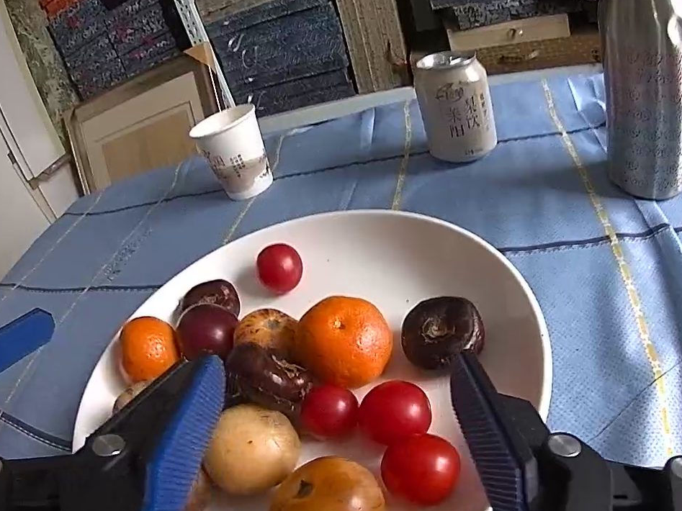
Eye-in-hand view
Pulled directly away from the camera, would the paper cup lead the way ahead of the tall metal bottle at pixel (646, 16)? yes
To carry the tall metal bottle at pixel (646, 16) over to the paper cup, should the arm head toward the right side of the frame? no
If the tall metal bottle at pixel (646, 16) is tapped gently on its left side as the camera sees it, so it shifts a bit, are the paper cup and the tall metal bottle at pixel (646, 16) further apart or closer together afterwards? further apart
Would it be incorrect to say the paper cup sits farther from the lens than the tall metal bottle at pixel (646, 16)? no
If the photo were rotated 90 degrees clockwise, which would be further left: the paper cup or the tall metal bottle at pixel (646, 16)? the paper cup
